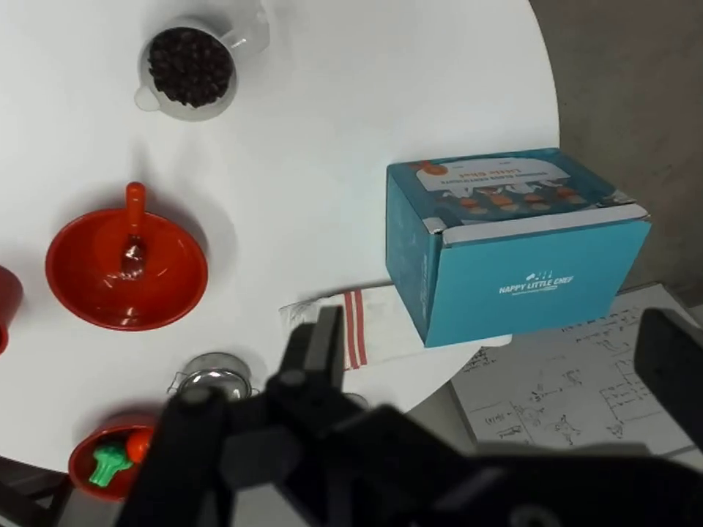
Input: At what distance from the camera does the measuring cup at x=193, y=113 appear?
Output: 515 mm.
Input: What depth does the camera see the surface at x=467, y=324 at?
Output: 564 mm.
Input: How far back from the lens is the table at x=299, y=132?
Output: 607 mm.
Input: From the camera, how far is the surface at x=445, y=313?
Output: 546 mm.
